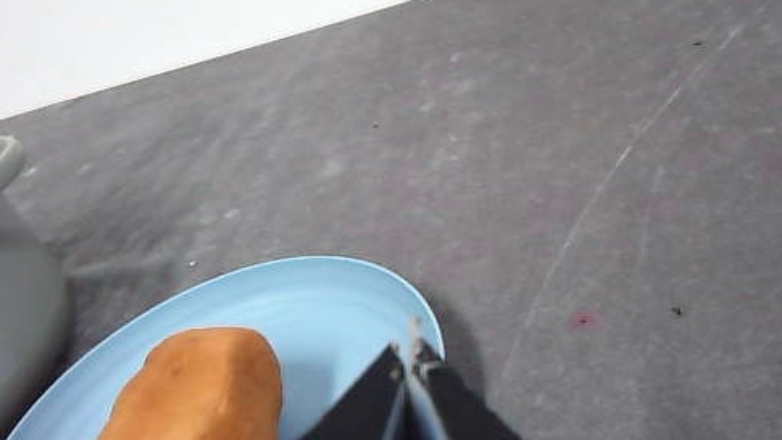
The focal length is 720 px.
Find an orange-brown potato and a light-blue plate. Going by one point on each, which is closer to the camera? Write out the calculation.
Orange-brown potato: at (191, 431), depth ≈ 24.7 cm
Light-blue plate: at (326, 311), depth ≈ 35.1 cm
Compare the depths: 24.7 < 35.1
Closer: orange-brown potato
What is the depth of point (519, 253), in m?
0.352
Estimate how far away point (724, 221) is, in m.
0.323
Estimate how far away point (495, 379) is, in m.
0.292
